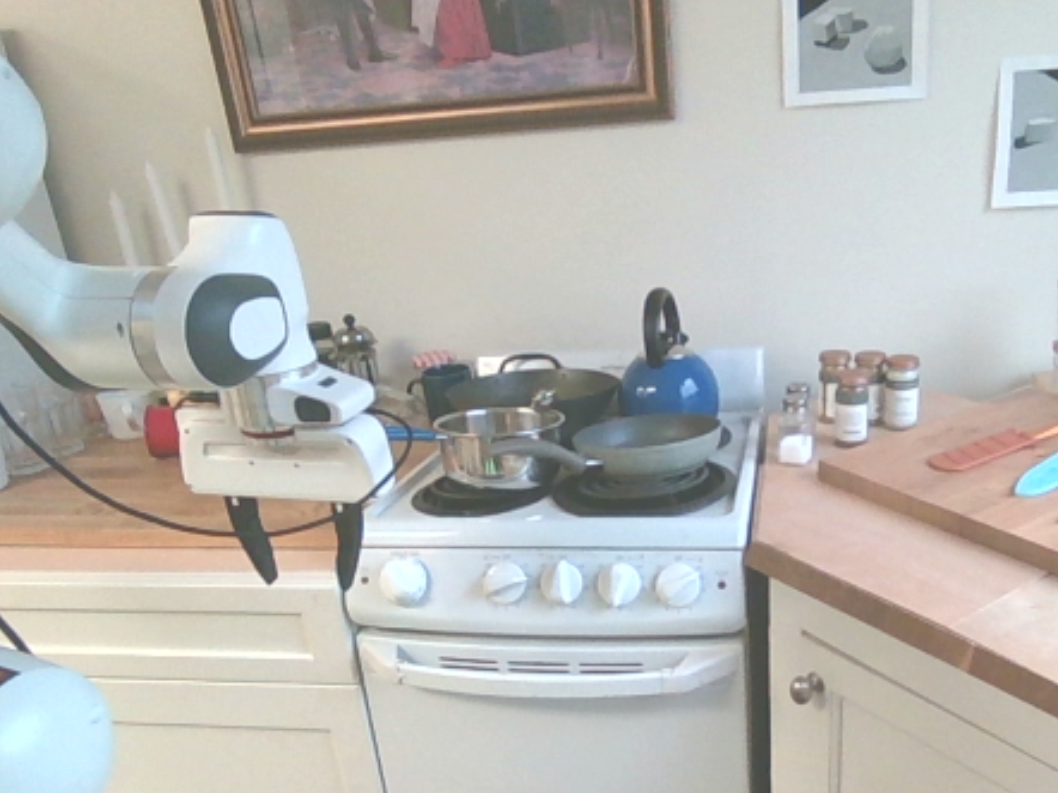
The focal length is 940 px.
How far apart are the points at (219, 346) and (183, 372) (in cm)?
3.4
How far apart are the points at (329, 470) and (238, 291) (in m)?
0.189
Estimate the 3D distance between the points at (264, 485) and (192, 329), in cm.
21.4
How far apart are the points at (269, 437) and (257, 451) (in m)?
0.036
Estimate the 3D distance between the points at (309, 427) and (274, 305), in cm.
11.6
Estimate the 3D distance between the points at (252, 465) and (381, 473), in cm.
12.3
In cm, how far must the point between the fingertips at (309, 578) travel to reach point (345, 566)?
5.6
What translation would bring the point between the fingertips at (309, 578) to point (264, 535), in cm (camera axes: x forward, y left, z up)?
-1.0, 4.1, 4.3
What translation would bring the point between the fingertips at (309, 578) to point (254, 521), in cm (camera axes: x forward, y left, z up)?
-2.6, 4.4, 5.7
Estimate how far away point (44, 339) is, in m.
0.697
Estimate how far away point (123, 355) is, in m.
0.699
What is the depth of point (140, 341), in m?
0.690
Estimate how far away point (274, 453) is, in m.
0.852
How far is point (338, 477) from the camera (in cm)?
84.2
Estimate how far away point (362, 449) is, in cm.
82.0
